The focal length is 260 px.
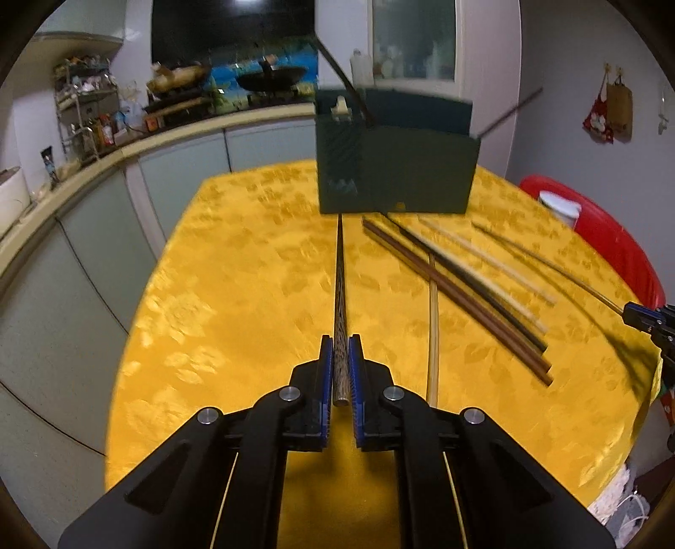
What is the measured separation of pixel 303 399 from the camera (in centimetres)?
7.3

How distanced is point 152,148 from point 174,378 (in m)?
0.96

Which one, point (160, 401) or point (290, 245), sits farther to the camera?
point (290, 245)

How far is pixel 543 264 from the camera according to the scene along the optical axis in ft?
0.83

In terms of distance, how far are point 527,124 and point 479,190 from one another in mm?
1996

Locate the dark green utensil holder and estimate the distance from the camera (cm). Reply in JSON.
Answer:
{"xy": [397, 169], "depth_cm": 28.7}

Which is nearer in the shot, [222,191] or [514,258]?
[514,258]

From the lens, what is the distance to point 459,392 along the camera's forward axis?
5.89 inches

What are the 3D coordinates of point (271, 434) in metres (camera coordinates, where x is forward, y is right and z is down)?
(0.057, -0.017, 0.039)

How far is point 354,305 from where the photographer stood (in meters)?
0.21

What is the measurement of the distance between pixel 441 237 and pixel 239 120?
32.56 inches

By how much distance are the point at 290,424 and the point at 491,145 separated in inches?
41.74

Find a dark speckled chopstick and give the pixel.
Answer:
[340,287]

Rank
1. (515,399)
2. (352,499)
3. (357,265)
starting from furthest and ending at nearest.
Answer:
1. (357,265)
2. (515,399)
3. (352,499)

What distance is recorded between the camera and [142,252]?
0.86 m

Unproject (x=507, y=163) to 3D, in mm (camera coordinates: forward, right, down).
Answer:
(819, 697, -478)

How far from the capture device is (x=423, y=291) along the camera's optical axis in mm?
222

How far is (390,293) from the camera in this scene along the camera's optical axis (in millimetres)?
222

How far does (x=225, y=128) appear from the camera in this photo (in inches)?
29.49

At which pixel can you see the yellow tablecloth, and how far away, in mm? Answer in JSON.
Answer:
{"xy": [253, 296], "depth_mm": 221}
